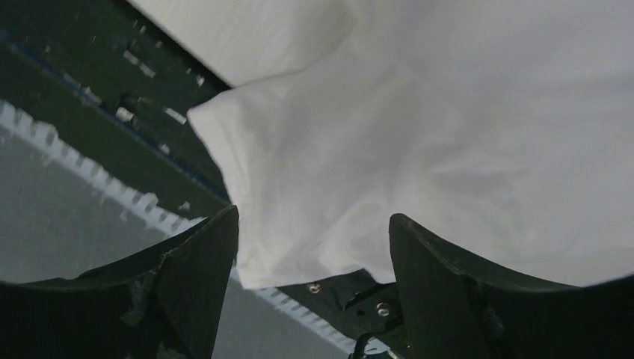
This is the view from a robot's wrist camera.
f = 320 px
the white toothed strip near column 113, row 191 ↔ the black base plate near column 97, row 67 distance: 9.2 centimeters
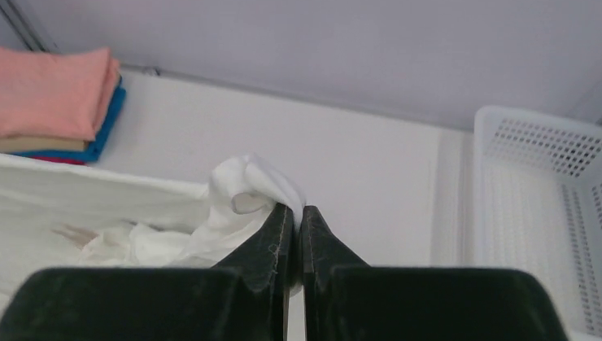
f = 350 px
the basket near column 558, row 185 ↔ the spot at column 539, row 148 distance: 7.6 centimeters
